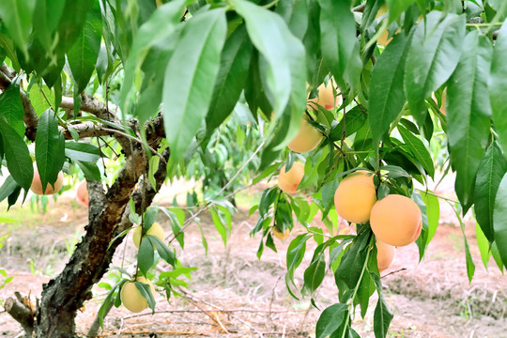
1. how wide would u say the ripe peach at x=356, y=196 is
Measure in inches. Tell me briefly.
Approximately 2.7 inches.
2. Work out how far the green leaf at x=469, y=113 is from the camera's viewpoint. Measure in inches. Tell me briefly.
Depth: 25.7 inches.
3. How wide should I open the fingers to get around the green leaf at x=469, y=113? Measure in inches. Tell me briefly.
roughly 1.5 inches
